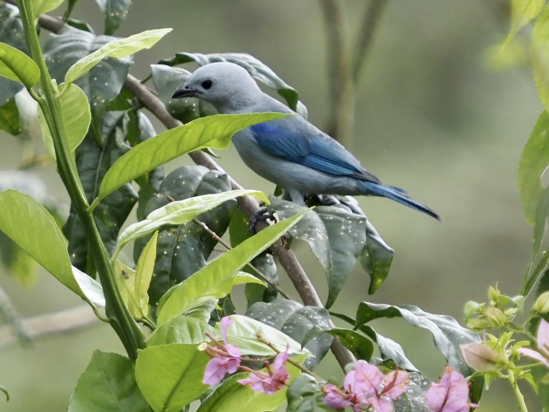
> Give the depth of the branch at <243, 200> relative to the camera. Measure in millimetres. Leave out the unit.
542
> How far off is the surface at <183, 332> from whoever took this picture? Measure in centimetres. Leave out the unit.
40.0
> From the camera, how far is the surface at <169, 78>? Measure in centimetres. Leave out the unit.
55.8
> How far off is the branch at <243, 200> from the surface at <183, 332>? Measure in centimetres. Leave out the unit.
15.1
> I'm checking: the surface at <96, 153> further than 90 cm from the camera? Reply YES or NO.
NO
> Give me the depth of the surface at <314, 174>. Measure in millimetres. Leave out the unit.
763
